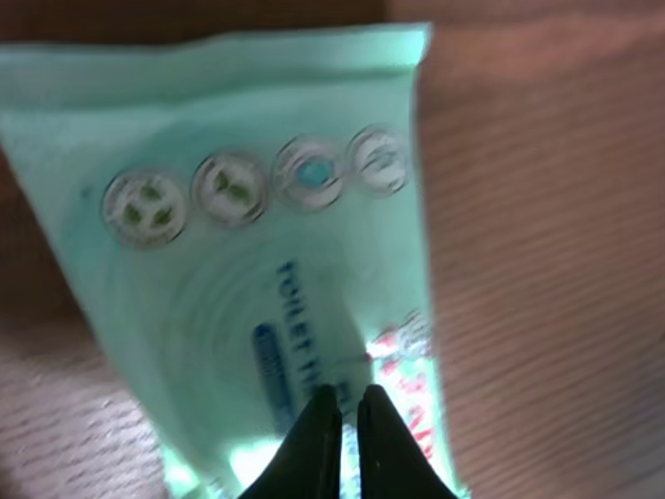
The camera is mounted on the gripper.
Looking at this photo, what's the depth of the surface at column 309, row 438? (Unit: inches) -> 2.8
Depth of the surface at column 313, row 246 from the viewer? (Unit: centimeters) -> 10.0
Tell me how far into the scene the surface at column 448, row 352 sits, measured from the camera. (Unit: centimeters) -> 13.7
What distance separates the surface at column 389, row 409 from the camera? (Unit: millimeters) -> 81
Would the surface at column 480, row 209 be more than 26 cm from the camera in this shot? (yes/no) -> No.
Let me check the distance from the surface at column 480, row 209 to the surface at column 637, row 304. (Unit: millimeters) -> 79
